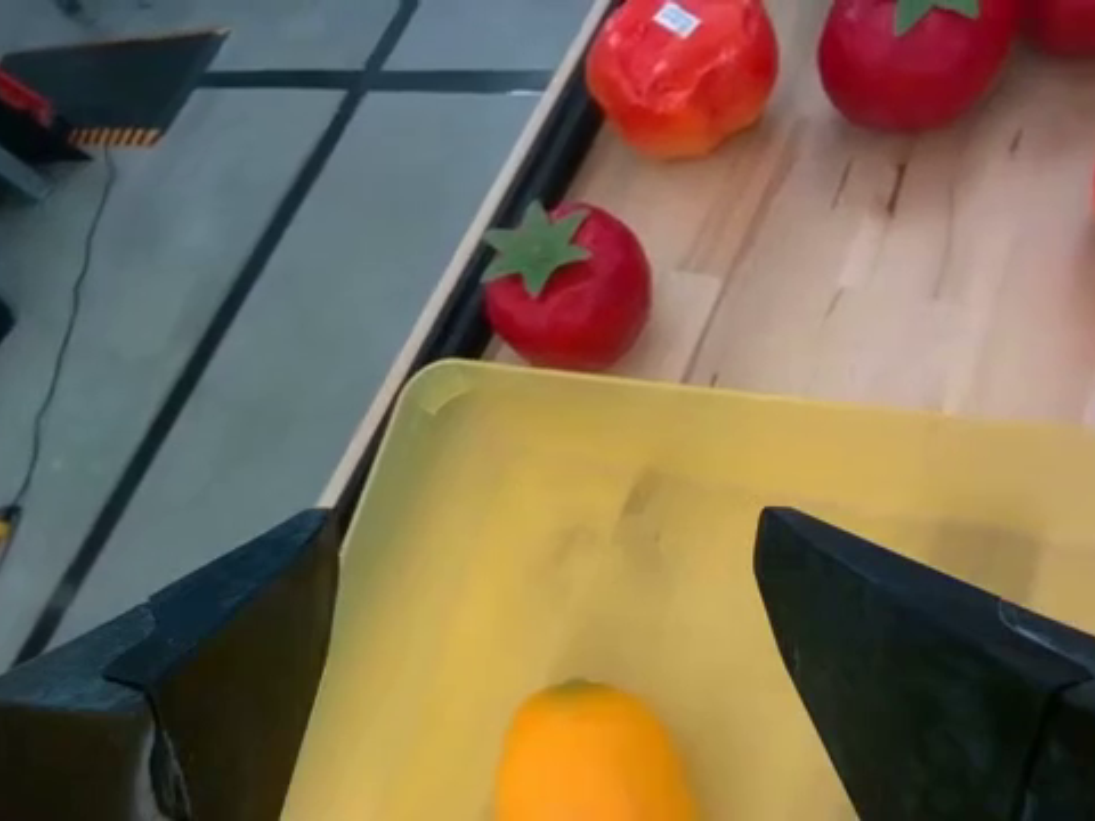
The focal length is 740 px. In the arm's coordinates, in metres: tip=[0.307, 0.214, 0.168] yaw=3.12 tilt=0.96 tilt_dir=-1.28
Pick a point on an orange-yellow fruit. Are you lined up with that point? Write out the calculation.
Orange-yellow fruit: at (591, 767)
Going straight down, the gripper lands at: (723, 722)
Error right in the picture ≈ -0.032 m
Error up in the picture ≈ -0.017 m
Picture right, in the arm's axes = (cos(yaw), sin(yaw)) = (cos(3.12), sin(3.12)) = (-1.000, 0.022)
Picture up, in the arm's axes = (-sin(yaw), cos(yaw)) = (-0.022, -1.000)
Move = error right × picture right + error up × picture up = -0.032 × (-1.000, 0.022) + (-0.017) × (-0.022, -1.000) = (0.032, 0.016) m
New position = tip + move = (0.307, 0.214) + (0.032, 0.016) = (0.339, 0.230) m
Length of the move = √(0.032² + 0.016²) = 0.036 m
Lined up (within 0.02 m)? 0.036 ≥ 0.02, so no
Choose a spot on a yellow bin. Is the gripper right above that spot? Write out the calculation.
Yellow bin: at (571, 491)
Going straight down, the gripper lands at: (723, 722)
Error right in the picture ≈ -0.045 m
Error up in the picture ≈ 0.090 m
Picture right, in the arm's axes = (cos(yaw), sin(yaw)) = (cos(3.12), sin(3.12)) = (-1.000, 0.022)
Picture up, in the arm's axes = (-sin(yaw), cos(yaw)) = (-0.022, -1.000)
Move = error right × picture right + error up × picture up = -0.045 × (-1.000, 0.022) + 0.090 × (-0.022, -1.000) = (0.043, -0.091) m
New position = tip + move = (0.307, 0.214) + (0.043, -0.091) = (0.350, 0.123) m
Length of the move = √(0.043² + (-0.091)²) = 0.101 m
Lined up (within 0.02 m)? 0.101 ≥ 0.02, so no
